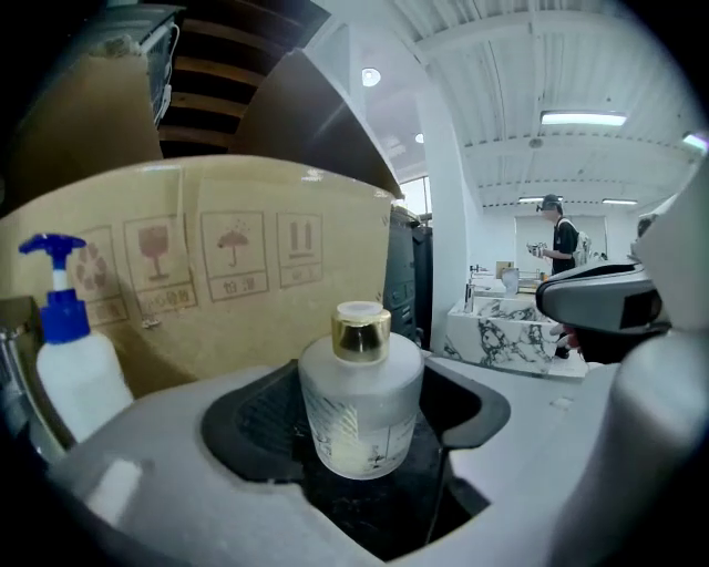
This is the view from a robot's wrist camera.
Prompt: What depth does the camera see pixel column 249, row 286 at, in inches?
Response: ~5.0in

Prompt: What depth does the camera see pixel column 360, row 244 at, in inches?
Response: ~8.6in

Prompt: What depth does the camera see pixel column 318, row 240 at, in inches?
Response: ~6.7in

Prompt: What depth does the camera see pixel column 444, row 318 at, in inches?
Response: ~46.4in

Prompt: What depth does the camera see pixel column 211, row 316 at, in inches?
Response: ~4.2in

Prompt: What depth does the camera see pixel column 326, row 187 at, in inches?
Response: ~6.3in

